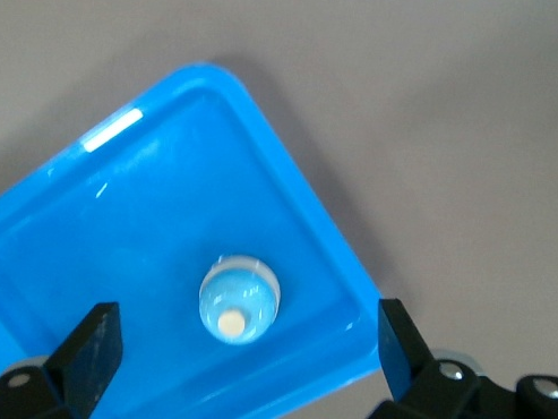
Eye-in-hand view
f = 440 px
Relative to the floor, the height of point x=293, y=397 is three centimetres.
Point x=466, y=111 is zero centimetres above the floor.
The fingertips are eighteen centimetres off the floor.
